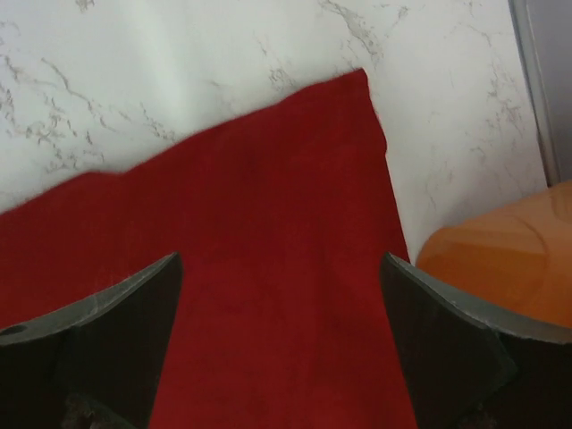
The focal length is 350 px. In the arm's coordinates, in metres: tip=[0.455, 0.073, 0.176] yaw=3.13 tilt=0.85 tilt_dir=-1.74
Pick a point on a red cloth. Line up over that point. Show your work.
Red cloth: pixel (267, 251)
Spot straight below the gripper: (249, 236)
Error right in the picture: about 0.015 m
Error up in the picture: about -0.014 m
Picture right, in the arm's axes = (cos(yaw), sin(yaw)) = (cos(3.13), sin(3.13)) = (-1.000, 0.012)
Picture up, in the arm's axes = (-sin(yaw), cos(yaw)) = (-0.012, -1.000)
Move = error right * picture right + error up * picture up = 0.015 * (-1.000, 0.012) + (-0.014) * (-0.012, -1.000) = (-0.015, 0.014) m
New position = tip + move = (0.455, 0.073) + (-0.015, 0.014) = (0.440, 0.087) m
Distance to move = sqrt((-0.015)^2 + 0.014^2) = 0.021 m
Lined up before moving (within 0.02 m)? 0.021 >= 0.02, so no
